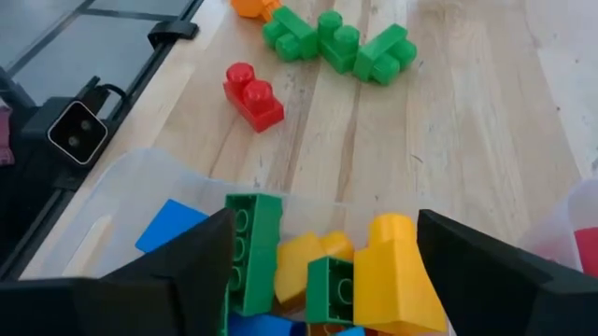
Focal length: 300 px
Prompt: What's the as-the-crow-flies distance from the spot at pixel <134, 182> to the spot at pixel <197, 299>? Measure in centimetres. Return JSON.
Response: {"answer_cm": 14.2}

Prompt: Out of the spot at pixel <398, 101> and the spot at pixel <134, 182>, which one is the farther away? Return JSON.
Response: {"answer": "spot at pixel <398, 101>"}

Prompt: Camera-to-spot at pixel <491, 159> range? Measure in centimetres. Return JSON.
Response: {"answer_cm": 25.9}

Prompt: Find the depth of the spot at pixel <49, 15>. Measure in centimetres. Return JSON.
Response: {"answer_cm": 192.5}

